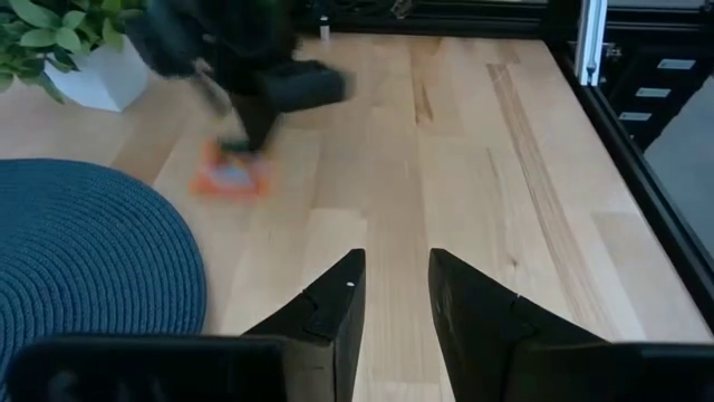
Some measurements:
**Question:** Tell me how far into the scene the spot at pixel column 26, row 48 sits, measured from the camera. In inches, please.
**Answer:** 11 inches.

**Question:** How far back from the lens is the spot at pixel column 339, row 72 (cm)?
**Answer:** 24 centimetres.

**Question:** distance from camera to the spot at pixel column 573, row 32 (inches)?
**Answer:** 19 inches.

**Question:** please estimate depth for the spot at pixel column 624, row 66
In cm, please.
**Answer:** 52 centimetres.

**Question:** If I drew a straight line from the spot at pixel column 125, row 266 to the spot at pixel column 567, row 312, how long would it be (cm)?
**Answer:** 31 centimetres.

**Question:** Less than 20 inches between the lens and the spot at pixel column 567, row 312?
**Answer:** Yes.

